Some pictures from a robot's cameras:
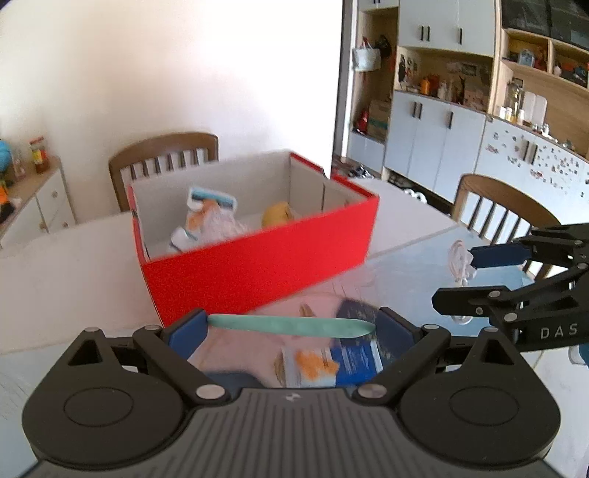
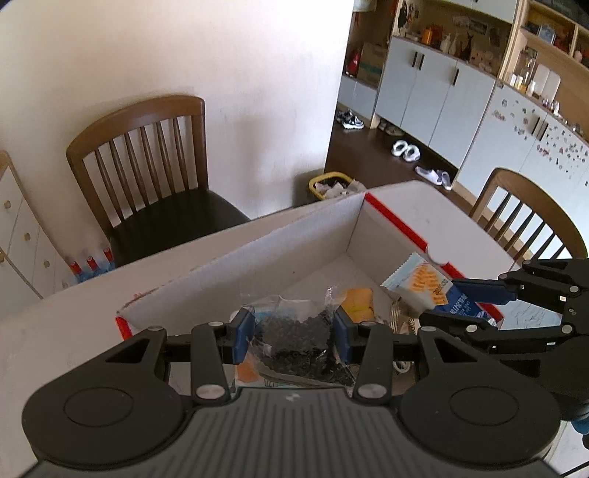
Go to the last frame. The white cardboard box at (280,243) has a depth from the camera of 25.8 cm.
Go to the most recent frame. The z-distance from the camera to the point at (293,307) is 13.5 cm.
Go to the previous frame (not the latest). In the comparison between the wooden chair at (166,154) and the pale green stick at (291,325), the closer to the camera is the pale green stick.
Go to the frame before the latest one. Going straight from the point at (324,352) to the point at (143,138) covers 107.6 cm.
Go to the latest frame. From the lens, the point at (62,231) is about 77.9 cm away.
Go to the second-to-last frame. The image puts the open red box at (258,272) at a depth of 27.7 cm.
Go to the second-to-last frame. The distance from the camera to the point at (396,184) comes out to 264.4 cm.
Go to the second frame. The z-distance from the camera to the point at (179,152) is 83.8 cm.
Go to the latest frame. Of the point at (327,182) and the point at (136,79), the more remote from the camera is the point at (327,182).
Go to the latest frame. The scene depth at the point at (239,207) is 125.4 cm.
